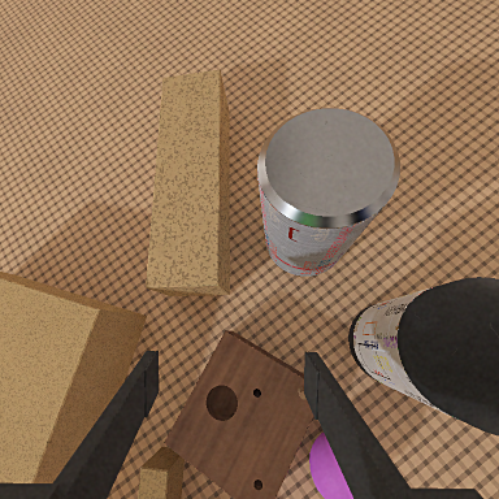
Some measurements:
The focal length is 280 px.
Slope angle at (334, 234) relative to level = 90°
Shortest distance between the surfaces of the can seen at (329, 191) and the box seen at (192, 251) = 33 millimeters
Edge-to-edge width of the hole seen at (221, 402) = 22 millimeters
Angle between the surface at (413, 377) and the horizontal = 90°
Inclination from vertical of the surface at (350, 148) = 90°
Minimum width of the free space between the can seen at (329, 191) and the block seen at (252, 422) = 65 millimeters
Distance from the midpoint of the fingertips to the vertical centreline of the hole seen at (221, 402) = 31 millimeters
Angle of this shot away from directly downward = 17°
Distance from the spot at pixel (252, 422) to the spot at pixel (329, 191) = 153 millimeters
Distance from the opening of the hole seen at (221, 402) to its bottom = 12 millimeters
